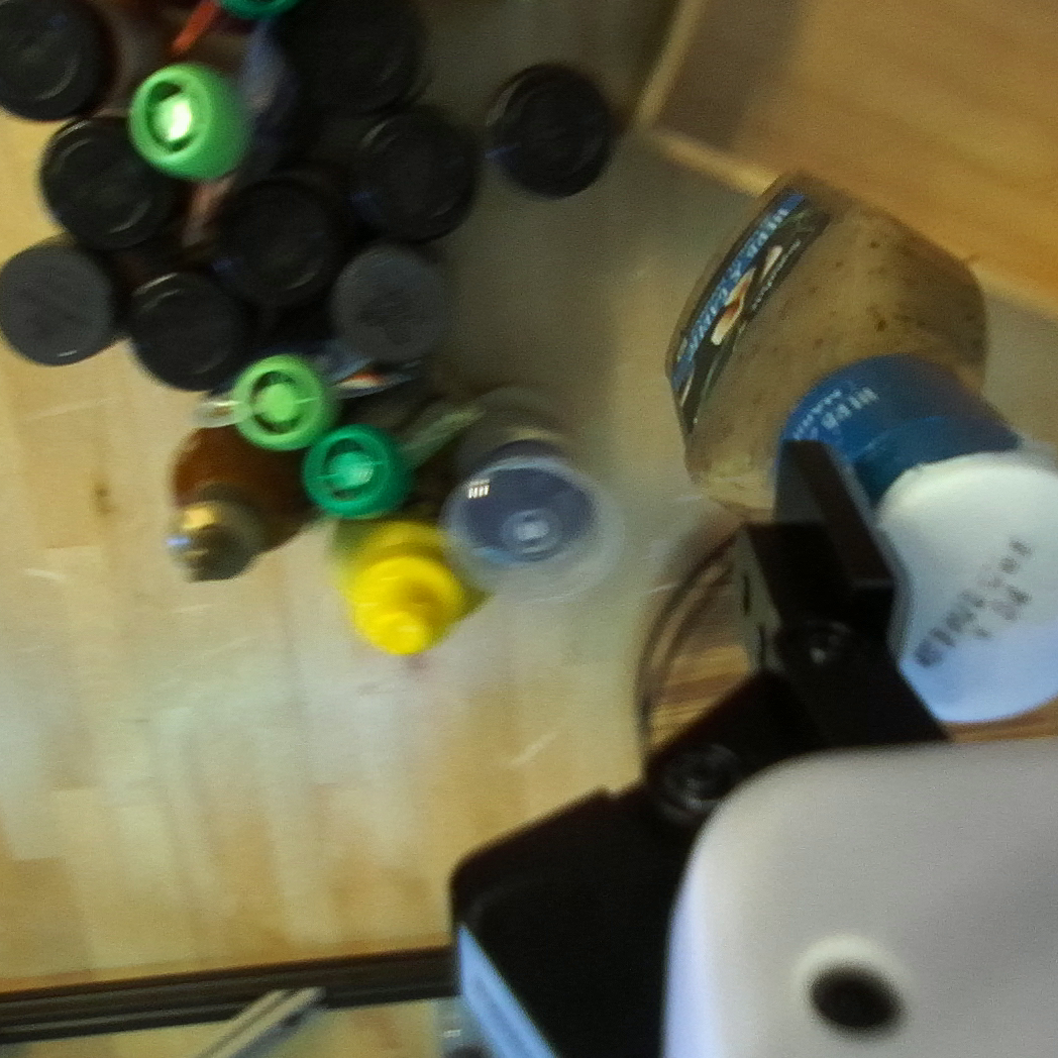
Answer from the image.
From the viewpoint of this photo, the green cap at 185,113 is 31.9 cm away.
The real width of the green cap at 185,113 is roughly 3.5 cm.
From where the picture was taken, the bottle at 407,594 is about 38.6 cm away.
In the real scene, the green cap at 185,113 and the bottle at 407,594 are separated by 17.4 cm, point to point.
